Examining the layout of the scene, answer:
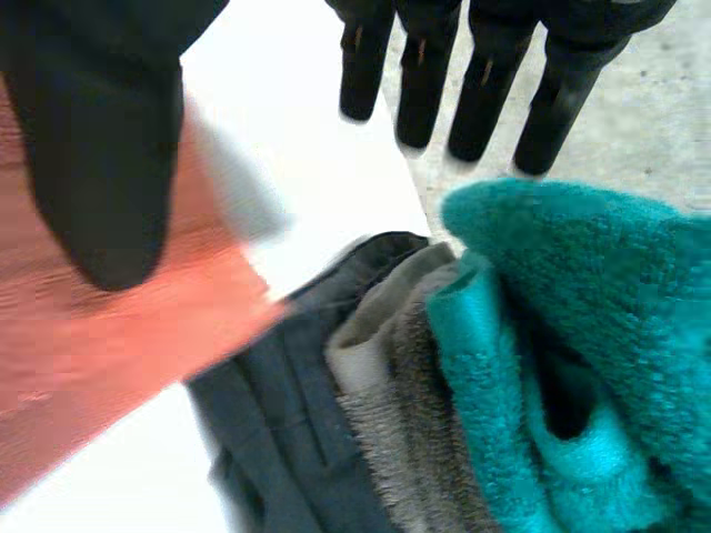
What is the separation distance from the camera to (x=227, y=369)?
16.0cm

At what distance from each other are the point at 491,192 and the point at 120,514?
170 millimetres

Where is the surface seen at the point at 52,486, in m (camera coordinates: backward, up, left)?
(-0.113, -0.059, 0.078)

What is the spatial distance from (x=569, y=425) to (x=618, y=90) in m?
0.458

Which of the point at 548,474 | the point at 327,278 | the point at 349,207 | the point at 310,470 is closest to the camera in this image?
the point at 548,474

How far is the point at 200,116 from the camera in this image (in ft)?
0.673

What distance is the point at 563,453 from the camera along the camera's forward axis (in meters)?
0.109

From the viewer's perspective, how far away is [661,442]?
102 mm

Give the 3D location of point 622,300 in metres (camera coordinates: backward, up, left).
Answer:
(-0.101, -0.009, -0.063)

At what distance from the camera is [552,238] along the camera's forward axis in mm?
125

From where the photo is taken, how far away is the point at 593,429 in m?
0.107

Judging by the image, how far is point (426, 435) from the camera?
15.3cm

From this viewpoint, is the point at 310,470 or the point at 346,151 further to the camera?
the point at 346,151

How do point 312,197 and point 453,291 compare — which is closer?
point 453,291

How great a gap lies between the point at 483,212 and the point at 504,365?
0.248 ft

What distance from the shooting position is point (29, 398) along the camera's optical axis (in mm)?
113

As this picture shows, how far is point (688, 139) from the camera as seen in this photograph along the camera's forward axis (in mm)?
442

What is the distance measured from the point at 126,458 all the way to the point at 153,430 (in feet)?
0.040

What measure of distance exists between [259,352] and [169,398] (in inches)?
1.34

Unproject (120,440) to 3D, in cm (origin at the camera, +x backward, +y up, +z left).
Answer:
(-13.2, -5.4, 7.0)

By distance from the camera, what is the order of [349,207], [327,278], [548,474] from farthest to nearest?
[349,207] → [327,278] → [548,474]

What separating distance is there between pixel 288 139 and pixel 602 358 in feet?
0.734

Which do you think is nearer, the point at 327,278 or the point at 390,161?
the point at 327,278
